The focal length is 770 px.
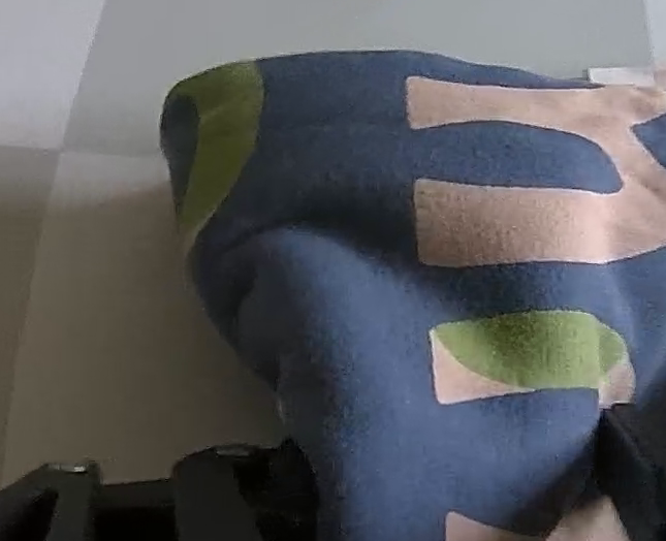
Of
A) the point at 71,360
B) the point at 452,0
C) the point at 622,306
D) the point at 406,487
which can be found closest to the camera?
the point at 406,487

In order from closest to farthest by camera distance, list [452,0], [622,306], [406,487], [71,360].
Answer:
[406,487]
[622,306]
[71,360]
[452,0]

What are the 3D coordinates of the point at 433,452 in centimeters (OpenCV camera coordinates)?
(1.4, 2.7, 11.2)

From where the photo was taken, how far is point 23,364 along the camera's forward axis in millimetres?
176

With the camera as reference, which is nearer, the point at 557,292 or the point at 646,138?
the point at 557,292

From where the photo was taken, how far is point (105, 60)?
0.210 meters

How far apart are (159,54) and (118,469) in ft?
0.374

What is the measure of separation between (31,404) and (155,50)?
10.4 centimetres

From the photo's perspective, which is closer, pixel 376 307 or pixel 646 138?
pixel 376 307

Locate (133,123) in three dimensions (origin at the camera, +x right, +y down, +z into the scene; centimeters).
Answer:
(-5.5, -3.9, 20.2)

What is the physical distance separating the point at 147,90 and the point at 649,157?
13.4 cm

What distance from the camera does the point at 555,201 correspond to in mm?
131

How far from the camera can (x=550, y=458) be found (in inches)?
4.60

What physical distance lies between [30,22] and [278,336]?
0.150m

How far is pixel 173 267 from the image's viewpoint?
0.188 m

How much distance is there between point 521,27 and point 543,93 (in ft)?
0.283

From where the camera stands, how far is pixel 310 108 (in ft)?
0.453

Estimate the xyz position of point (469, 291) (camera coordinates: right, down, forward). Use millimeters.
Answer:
(22, 4, 124)

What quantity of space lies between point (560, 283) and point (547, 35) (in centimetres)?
12.6

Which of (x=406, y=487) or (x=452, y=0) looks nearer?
(x=406, y=487)

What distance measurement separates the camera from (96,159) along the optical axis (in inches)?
7.79

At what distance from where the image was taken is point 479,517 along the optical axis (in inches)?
4.39

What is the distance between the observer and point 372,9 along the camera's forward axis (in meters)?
0.221
